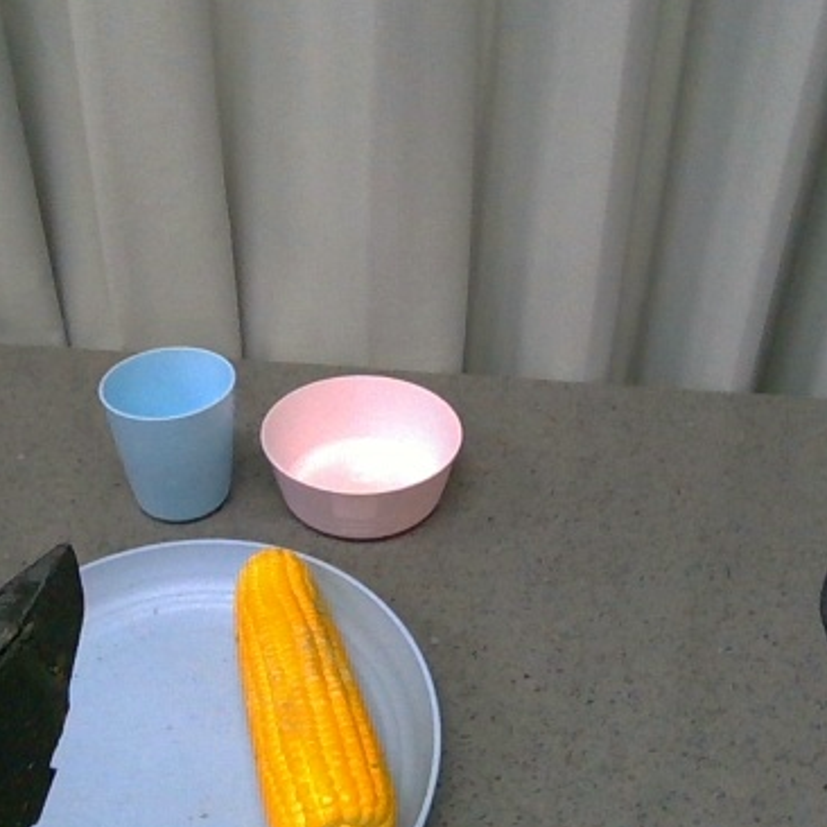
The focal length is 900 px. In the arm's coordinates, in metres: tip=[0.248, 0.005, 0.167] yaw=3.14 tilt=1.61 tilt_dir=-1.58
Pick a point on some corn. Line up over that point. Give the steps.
Corn: at (326, 785)
Where the gripper would land: below the image
Gap right in the image ≈ -0.026 m
Gap up in the image ≈ 0.145 m
Image right, in the arm's axes = (cos(yaw), sin(yaw)) = (cos(3.14), sin(3.14)) = (-1.000, 0.002)
Image up, in the arm's axes = (-sin(yaw), cos(yaw)) = (-0.002, -1.000)
Move = gap right * image right + gap up * image up = -0.026 * (-1.000, 0.002) + 0.145 * (-0.002, -1.000) = (0.026, -0.145) m
Goal = tip + move = (0.248, 0.005) + (0.026, -0.145) = (0.274, -0.140) m
Distance to move = sqrt(0.026^2 + (-0.145)^2) = 0.147 m
Lined up to begin with (within 0.02 m)? 0.147 >= 0.02, so no
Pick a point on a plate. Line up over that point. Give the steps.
Plate: at (150, 812)
Where the gripper would land: below the image
Gap right in the image ≈ -0.102 m
Gap up in the image ≈ 0.166 m
Image right, in the arm's axes = (cos(yaw), sin(yaw)) = (cos(3.14), sin(3.14)) = (-1.000, 0.002)
Image up, in the arm's axes = (-sin(yaw), cos(yaw)) = (-0.002, -1.000)
Move = gap right * image right + gap up * image up = -0.102 * (-1.000, 0.002) + 0.166 * (-0.002, -1.000) = (0.102, -0.166) m
Goal = tip + move = (0.248, 0.005) + (0.102, -0.166) = (0.350, -0.161) m
Distance to move = sqrt(0.102^2 + (-0.166)^2) = 0.195 m
Lined up to begin with (within 0.02 m)? 0.195 >= 0.02, so no
